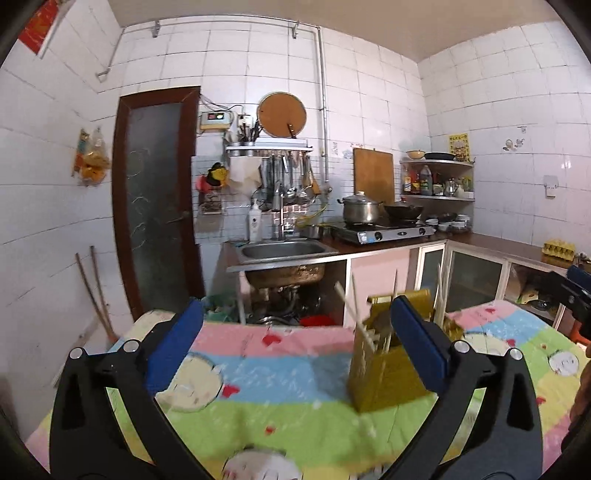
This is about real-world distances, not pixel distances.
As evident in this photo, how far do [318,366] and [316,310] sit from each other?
118.0 centimetres

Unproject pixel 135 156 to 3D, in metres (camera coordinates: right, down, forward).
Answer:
(-1.115, -0.549, 1.228)

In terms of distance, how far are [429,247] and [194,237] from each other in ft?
5.318

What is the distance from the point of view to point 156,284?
1.413 meters

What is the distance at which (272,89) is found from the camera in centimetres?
144.4

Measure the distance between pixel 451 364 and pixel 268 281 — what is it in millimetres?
1109

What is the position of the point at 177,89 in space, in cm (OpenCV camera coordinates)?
(-84.0, -103.8, 122.4)

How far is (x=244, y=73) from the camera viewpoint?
4.446 feet

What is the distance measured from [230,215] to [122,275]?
94.6 cm

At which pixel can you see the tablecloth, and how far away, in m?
(259, 369), 0.353 m

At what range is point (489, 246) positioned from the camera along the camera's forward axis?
1163 millimetres

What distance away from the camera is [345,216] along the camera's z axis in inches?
57.13

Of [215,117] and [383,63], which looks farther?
[383,63]

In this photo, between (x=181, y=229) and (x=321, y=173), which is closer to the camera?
(x=181, y=229)

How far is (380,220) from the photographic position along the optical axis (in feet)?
5.375

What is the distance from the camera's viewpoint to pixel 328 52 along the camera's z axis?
1.522m

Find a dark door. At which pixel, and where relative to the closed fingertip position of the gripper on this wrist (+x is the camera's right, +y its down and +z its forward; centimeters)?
[155, 199], offset (-95.2, -27.4, 120.3)

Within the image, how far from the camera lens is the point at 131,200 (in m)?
1.270

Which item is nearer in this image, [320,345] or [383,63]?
[320,345]
